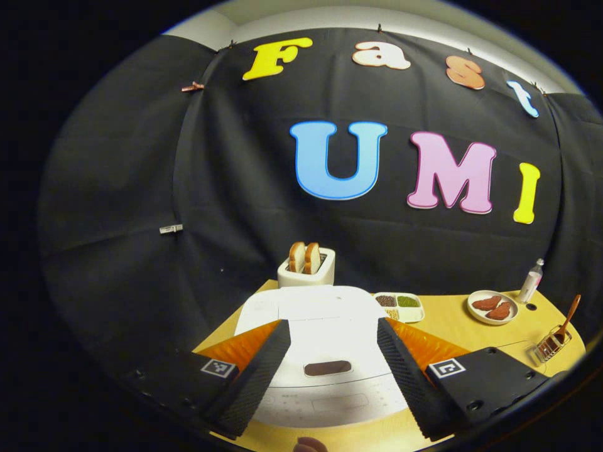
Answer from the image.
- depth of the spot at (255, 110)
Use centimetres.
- From the lens, the spot at (255, 110) is about 63 centimetres away.
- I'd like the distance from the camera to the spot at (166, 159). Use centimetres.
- Relative to the camera, the spot at (166, 159) sits at a depth of 65 centimetres.
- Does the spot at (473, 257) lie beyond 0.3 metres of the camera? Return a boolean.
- true
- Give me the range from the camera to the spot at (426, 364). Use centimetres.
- The range from the camera to the spot at (426, 364) is 6 centimetres.
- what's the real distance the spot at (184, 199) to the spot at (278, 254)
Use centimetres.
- Measured point to point, the spot at (184, 199) and the spot at (278, 254) are 48 centimetres apart.
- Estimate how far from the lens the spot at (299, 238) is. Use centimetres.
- In this image, the depth of the spot at (299, 238) is roughly 71 centimetres.
